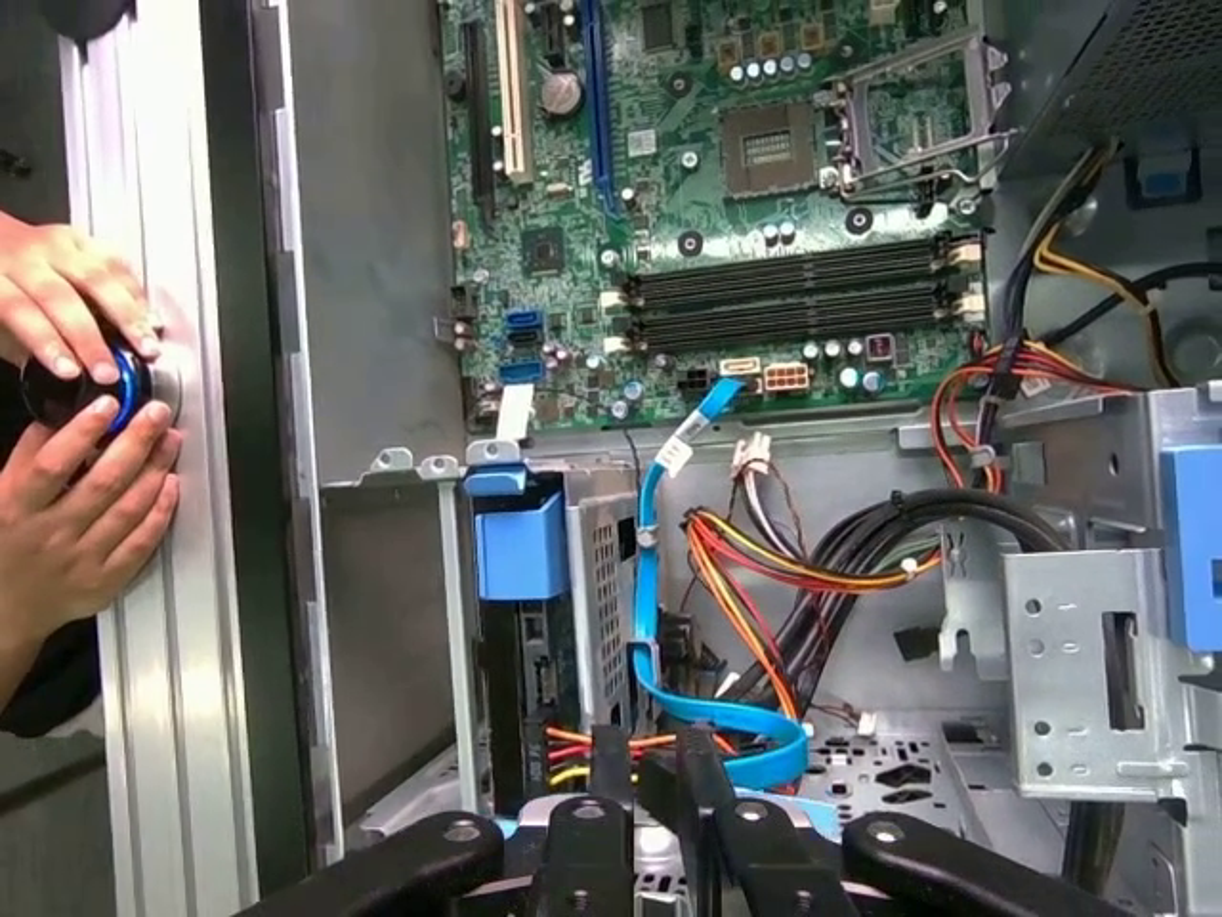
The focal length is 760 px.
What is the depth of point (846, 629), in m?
0.349
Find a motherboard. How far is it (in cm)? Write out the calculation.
Position in the image: (707, 190)
Opposite edges: (453, 215), (976, 215)
Span in the image = 976 - 453 = 523 px
Actual span ~ 24.2 cm
Distance = focal length * actual span / span in the image = 760 * 24.2 / 523 = 35.2 cm
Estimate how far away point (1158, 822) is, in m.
0.189
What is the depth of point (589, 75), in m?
0.352
